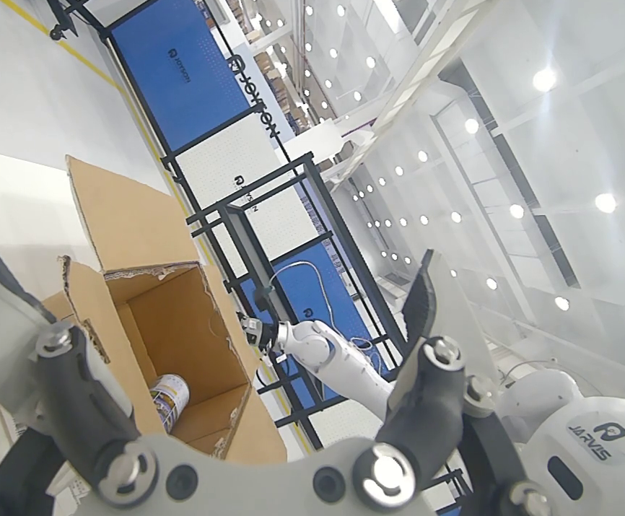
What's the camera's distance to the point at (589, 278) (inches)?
192 inches
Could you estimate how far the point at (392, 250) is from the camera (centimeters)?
656 centimeters
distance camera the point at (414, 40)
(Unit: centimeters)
473 centimeters
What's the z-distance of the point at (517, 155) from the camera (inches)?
192 inches
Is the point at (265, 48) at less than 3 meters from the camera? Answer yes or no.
no
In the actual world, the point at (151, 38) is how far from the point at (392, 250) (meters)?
5.02 meters
